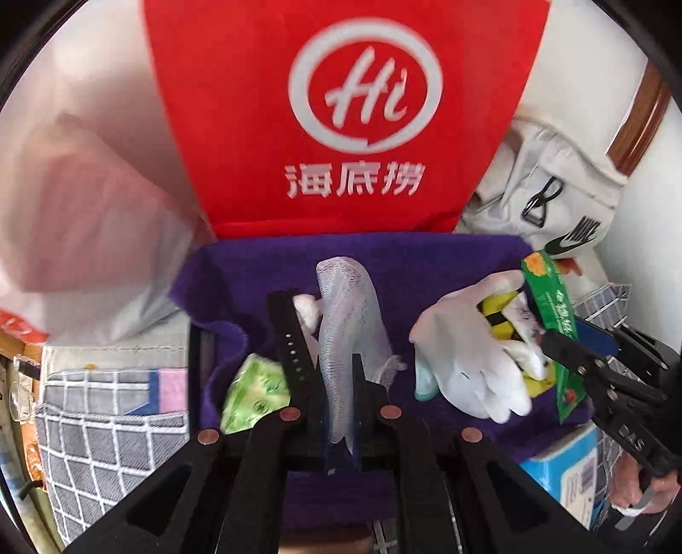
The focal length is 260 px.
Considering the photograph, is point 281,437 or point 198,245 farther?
point 198,245

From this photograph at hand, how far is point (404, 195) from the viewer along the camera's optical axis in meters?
0.186

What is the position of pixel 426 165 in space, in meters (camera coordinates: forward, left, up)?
(0.161, -0.063, 0.092)

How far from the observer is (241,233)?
7.85 inches

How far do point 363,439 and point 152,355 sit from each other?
202 mm

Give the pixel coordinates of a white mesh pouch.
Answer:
(345, 315)

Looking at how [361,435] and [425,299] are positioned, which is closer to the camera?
[361,435]

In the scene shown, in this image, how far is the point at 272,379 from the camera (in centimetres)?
15.8

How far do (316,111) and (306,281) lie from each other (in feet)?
0.438

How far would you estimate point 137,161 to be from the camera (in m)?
0.136

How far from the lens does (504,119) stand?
125 millimetres

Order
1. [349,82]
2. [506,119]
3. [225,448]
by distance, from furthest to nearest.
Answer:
1. [506,119]
2. [349,82]
3. [225,448]

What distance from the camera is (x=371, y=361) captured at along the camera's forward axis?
0.463 ft

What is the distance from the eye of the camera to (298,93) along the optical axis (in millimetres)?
105

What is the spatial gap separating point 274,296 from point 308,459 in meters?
0.140

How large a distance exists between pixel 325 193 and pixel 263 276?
82 mm

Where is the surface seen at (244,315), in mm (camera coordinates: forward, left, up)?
(197, 73, -15)

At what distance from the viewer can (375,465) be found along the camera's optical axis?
6.5cm

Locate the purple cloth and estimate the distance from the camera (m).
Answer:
(426,264), 0.232 m
